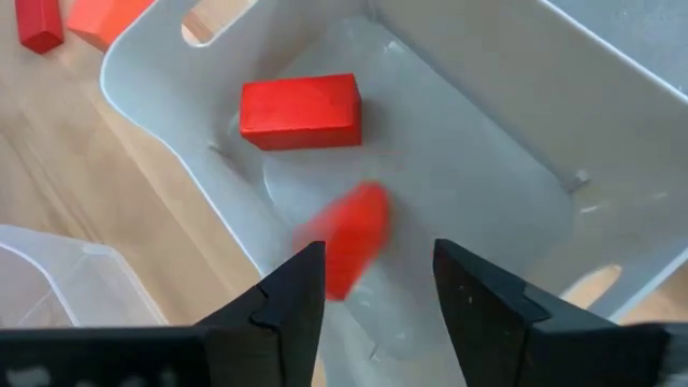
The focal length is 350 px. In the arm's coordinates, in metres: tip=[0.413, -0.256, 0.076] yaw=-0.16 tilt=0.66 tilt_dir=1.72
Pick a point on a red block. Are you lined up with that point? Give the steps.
Red block: pixel (344, 249)
Going straight down, the gripper lands at: (405, 268)
Offset right in the picture ≈ -0.025 m
Offset up in the picture ≈ 0.007 m
Picture right, in the arm's axes = (cos(yaw), sin(yaw)) = (cos(-0.16), sin(-0.16)) = (0.987, -0.159)
Picture up, in the arm's axes = (-sin(yaw), cos(yaw)) = (0.159, 0.987)
Move = offset right · picture right + offset up · picture up = -0.025 · (0.987, -0.159) + 0.007 · (0.159, 0.987) = (-0.024, 0.011) m
Target = tip + move = (0.413, -0.256) + (-0.024, 0.011) = (0.389, -0.245) m
Length of the move = √((-0.024)² + 0.011²) = 0.026 m
Lined up (within 0.02 m)? 0.026 ≥ 0.02, so no
